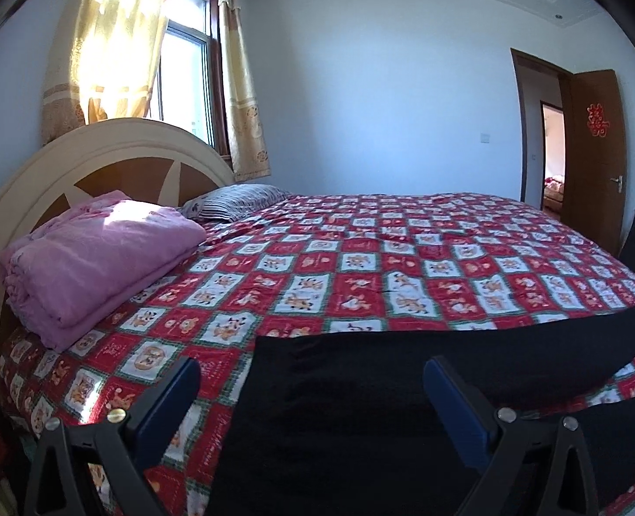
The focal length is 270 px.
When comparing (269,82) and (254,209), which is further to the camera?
(269,82)

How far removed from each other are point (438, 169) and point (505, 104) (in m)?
1.015

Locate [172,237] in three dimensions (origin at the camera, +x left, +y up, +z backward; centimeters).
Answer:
(38.0, 5.9, -62.8)

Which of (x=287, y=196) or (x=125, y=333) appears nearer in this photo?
(x=125, y=333)

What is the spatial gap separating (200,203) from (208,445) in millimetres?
1138

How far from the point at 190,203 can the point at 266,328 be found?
1.035 metres

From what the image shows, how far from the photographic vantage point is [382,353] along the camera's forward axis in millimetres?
302

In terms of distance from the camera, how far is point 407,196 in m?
1.406

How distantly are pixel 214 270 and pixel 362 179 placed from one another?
1.933m

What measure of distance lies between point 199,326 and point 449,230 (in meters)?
0.763

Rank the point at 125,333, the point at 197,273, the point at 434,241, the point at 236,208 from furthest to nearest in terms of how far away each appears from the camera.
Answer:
the point at 236,208, the point at 434,241, the point at 197,273, the point at 125,333

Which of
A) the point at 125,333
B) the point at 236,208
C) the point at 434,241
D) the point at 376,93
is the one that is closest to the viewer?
the point at 125,333

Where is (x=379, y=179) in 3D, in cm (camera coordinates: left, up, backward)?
(-54.3, 69.5, -224.2)

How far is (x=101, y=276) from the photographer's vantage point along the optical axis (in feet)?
1.319

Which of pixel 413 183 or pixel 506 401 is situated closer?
pixel 506 401

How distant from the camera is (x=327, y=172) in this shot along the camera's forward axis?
2.301m

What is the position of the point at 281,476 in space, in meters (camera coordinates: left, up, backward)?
(0.029, -0.180, -0.165)

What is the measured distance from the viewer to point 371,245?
661 mm

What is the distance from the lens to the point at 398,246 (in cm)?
65.5

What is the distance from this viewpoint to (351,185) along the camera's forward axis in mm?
2307

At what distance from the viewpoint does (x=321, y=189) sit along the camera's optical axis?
2369 mm

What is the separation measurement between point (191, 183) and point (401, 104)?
5.916 feet

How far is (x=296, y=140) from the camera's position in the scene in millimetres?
2235
